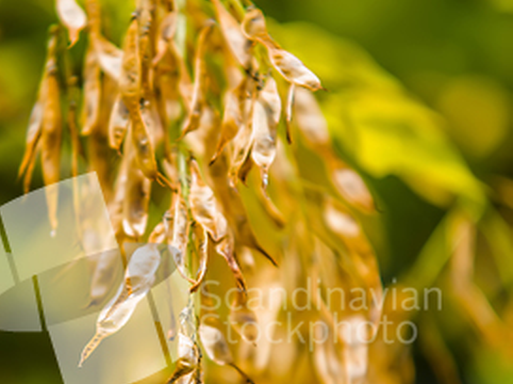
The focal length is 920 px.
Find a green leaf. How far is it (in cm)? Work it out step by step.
Pixel: (381, 119)
Opposite edges: (276, 27), (479, 202)
Size in the image = √((479 − 276)² + (202 − 27)²) = 268 px
Actual size ≈ 6.6 cm
Distance = focal length × actual size / size in the image = 920 × 6.6 / 268 = 22.7 cm
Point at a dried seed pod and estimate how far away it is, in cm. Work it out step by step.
Pixel: (51, 132)
Opposite edges: (51, 230), (53, 36)
Size in the image = √((53 − 51)² + (230 − 36)²) = 194 px
Actual size ≈ 3.9 cm
Distance = focal length × actual size / size in the image = 920 × 3.9 / 194 = 18.5 cm
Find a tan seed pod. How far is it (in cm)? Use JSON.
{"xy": [68, 10], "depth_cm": 17.9}
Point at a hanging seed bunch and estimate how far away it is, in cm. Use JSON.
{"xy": [240, 349], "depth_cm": 20.0}
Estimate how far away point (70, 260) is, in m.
0.19
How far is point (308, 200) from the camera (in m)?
0.20
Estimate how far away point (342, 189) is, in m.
0.19
